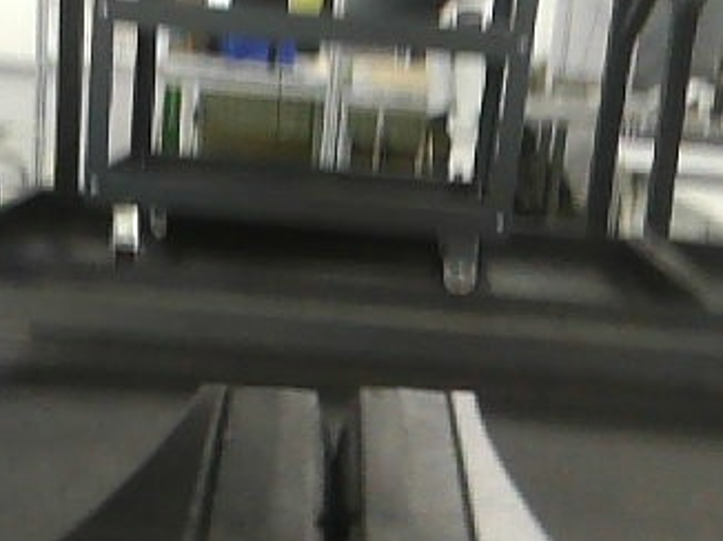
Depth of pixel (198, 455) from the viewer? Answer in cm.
10.0

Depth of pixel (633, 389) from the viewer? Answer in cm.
102.5

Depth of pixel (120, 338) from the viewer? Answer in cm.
101.4

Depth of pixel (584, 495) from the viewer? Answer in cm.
85.9

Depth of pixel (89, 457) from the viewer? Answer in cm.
83.4

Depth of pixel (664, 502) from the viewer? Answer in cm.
85.5

